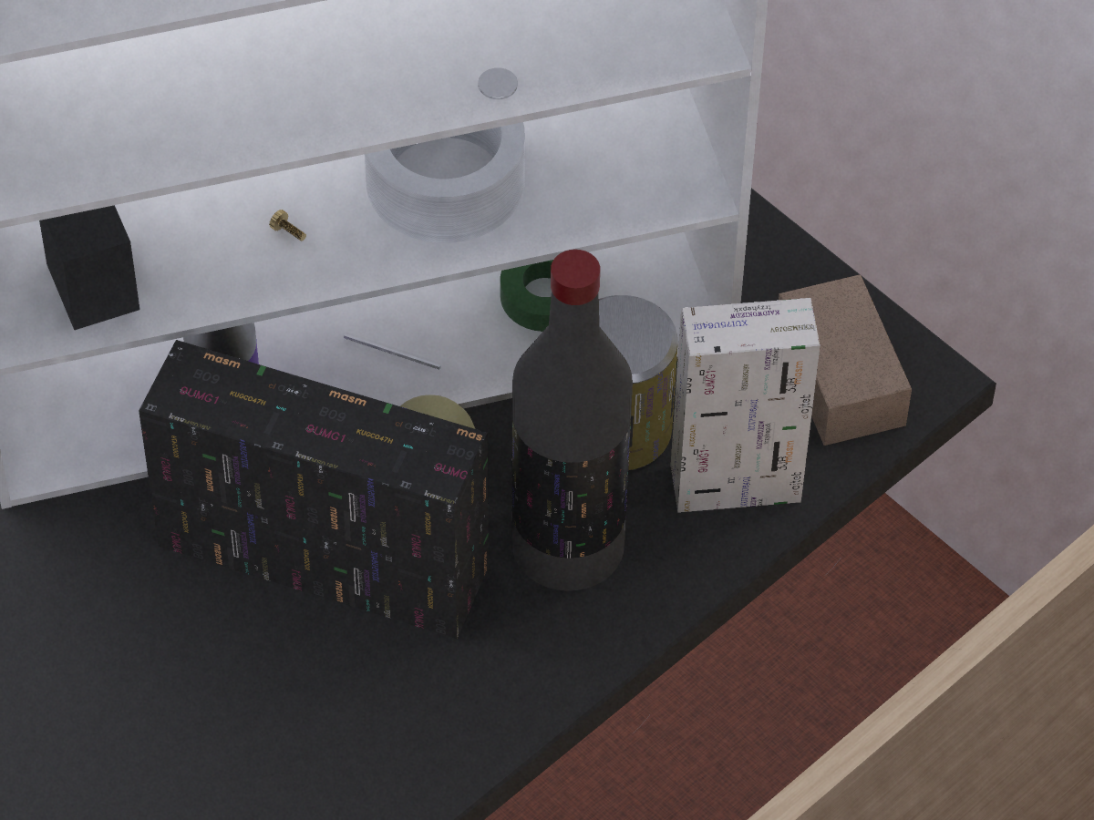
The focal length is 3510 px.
For this image, determine the depth of the box at (743,404). Its depth is about 2.29m.
How far is the box at (743,404) to the coin at (498,83)? Roughly 0.27m in a straight line.
Looking at this photo, what's the depth of the coin at (498,83)? It's 2.21m away.
How far is point (370,310) away from the block at (91,265)? The distance is about 0.29m.
The block at (91,265) — depth? About 2.24m.
I'd like the distance from the camera to point (226,24). Around 2.24m.
Please identify which of point (900,417) and point (833,544) is nearest the camera. Pretty sure it's point (900,417).
